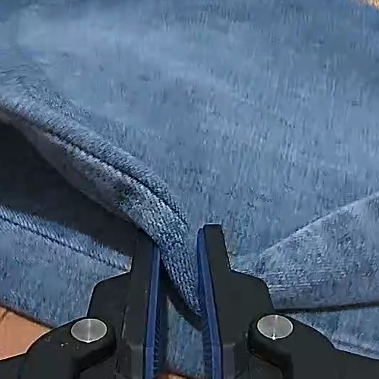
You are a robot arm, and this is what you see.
Could you estimate how far the pants at (185, 75) is from the camera? Give it in metres. Tell me briefly. -> 0.176 m.
Give the depth of point (260, 59) relative to the camera. Give it in metres. Tell me briefly. -> Roughly 0.185 m.
How far away from the viewer does point (371, 79) sit? Give it in metres. Tell me briefly. -> Depth: 0.178 m.
How far does the camera sit from point (187, 40)? Give it in metres. Tell me briefly. -> Roughly 0.195 m.
Compute the depth of point (183, 345) in camera coordinates. Give it in metres. Tell me briefly. -> 0.115 m or so.
Report the depth value at point (315, 241). Give it in metres. Tell me briefly. -> Close to 0.129 m.
Quick check: how far is point (260, 59) from the pants at (185, 75)? Give it in metres. Answer in a sentence. -> My estimate is 0.034 m.
